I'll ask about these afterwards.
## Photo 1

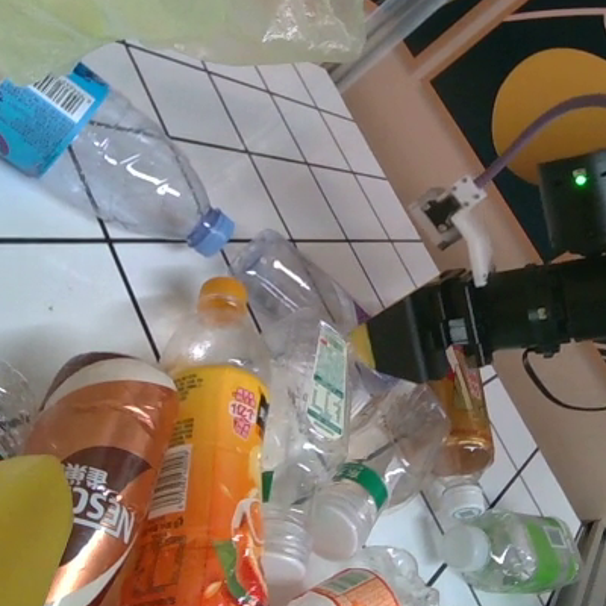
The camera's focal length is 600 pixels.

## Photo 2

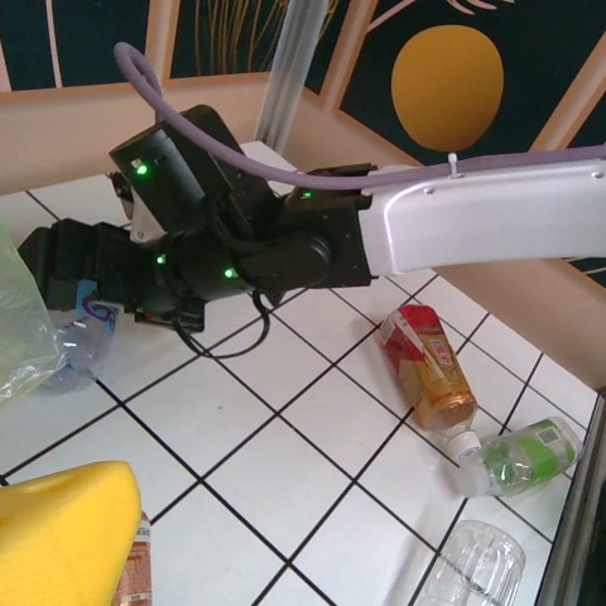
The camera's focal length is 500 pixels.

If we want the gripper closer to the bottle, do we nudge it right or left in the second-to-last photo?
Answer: left
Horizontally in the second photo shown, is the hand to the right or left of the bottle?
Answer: left
